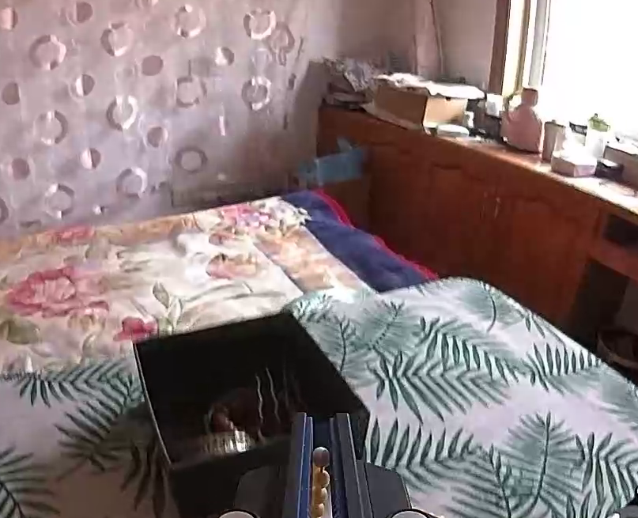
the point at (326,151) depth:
2.38m
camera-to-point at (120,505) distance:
0.26m
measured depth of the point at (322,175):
1.98m
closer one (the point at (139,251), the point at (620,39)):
The point at (139,251)
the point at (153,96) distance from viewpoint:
1.94m
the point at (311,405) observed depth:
0.35m
